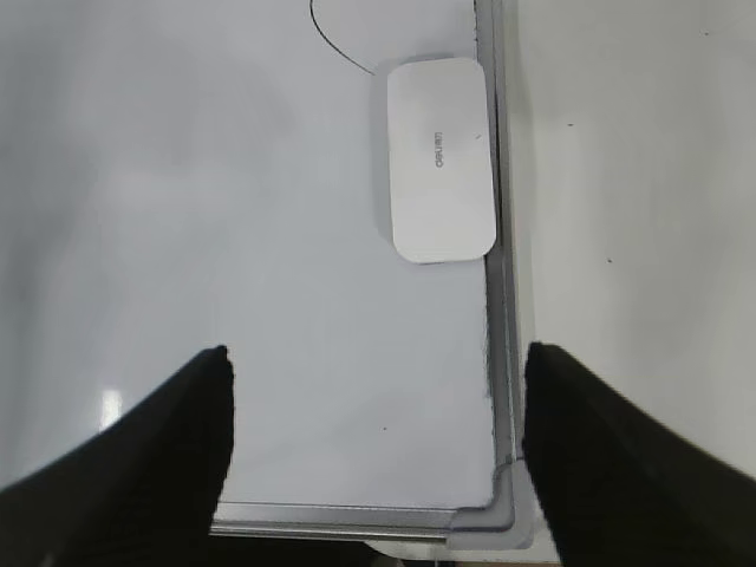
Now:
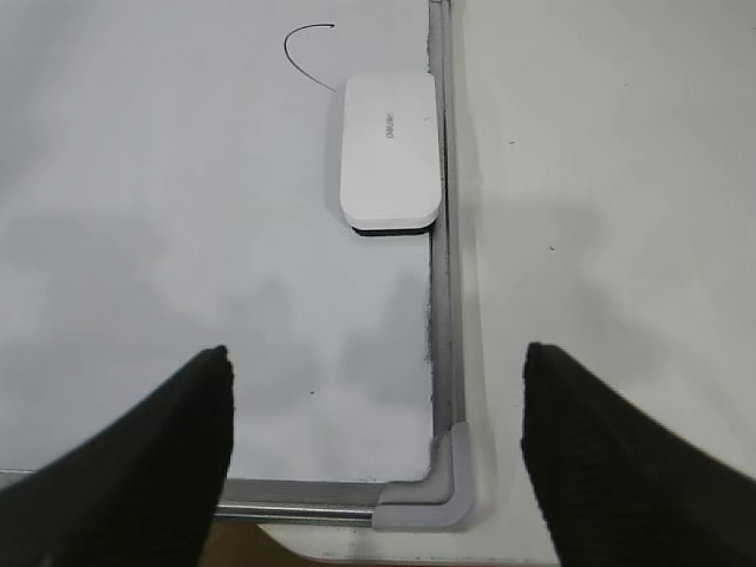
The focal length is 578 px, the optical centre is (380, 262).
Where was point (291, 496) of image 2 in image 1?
[379, 519]
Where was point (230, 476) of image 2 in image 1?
[329, 504]
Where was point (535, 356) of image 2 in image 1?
on the gripper
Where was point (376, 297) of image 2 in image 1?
[436, 331]
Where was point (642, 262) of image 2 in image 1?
[700, 277]
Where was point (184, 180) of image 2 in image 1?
[237, 205]
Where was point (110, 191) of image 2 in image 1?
[169, 224]
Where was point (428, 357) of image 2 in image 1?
[488, 393]
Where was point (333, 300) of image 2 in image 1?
[396, 336]
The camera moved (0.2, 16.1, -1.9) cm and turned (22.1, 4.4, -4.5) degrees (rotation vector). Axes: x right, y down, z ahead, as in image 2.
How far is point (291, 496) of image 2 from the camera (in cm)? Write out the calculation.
In image 1: (379, 519)
Lens distortion: small
Corrected for the turn = (379, 519) rotated by (-22.1, -4.4, 4.5) degrees = (289, 861)
Shift in y = 861 − 496 = 365 px
Pixels from centre = 861 − 262 = 599 px
Depth = (focal length × move down − pixels from centre × move ahead) / shift = (578 × 16.1 − 599 × (-1.9)) / 365 = (9305.8 − (-1138.1)) / 365 = 10443.9 / 365 = 28.6 cm
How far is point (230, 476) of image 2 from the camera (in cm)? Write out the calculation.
In image 1: (329, 504)
Lens distortion: small
Corrected for the turn = (329, 504) rotated by (-22.1, -4.4, 4.5) degrees = (225, 833)
Shift in y = 833 − 476 = 357 px
Pixels from centre = 833 − 262 = 571 px
Depth = (focal length × move down − pixels from centre × move ahead) / shift = (578 × 16.1 − 571 × (-1.9)) / 357 = (9305.8 − (-1084.9)) / 357 = 10390.7 / 357 = 29.1 cm
